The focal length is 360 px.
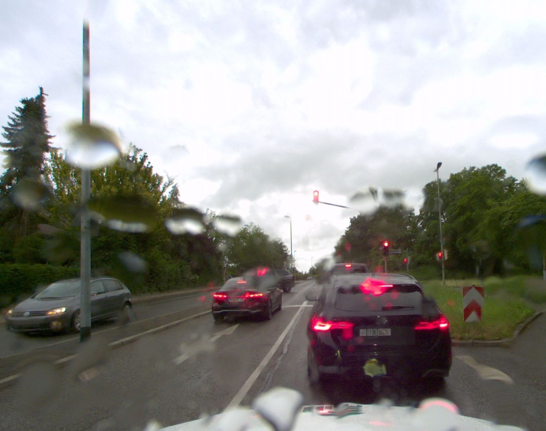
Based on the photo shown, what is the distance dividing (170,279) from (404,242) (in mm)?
36635

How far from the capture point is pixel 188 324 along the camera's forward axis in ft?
36.8

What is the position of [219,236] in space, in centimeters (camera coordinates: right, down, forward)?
(-985, 434, 7238)

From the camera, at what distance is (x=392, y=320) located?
3.97 metres

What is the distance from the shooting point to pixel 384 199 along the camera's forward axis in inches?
2381

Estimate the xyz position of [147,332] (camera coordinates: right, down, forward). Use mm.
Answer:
(-3122, 2984, 9439)

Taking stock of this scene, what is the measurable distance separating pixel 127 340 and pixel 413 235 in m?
53.1

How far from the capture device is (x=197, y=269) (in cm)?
4302

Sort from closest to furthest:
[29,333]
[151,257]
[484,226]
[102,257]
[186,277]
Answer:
[29,333] → [484,226] → [102,257] → [151,257] → [186,277]

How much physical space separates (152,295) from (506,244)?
25.2m

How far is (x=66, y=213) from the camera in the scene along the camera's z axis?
29.0 meters

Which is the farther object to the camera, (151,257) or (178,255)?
(178,255)

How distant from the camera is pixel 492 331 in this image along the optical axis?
21.5 ft

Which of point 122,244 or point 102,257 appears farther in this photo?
point 122,244

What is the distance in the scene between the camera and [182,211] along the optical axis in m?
41.2

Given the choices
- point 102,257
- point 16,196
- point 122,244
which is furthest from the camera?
point 16,196

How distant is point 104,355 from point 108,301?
567 centimetres

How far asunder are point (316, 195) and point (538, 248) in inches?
483

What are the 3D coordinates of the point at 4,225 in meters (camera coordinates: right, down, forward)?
(-19.00, 1.02, 29.48)

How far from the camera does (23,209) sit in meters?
28.8

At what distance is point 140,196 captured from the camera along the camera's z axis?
97.7 feet

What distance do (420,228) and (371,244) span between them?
1767 centimetres

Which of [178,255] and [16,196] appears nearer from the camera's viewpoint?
[16,196]
